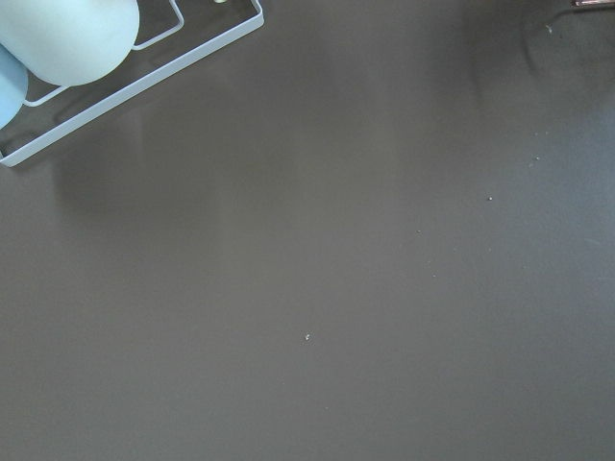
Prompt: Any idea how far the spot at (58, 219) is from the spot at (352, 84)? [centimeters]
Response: 24.8

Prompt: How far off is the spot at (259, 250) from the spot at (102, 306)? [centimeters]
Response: 12.3

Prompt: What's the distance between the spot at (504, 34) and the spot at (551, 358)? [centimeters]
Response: 25.3

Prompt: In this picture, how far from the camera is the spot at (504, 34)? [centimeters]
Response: 35.4

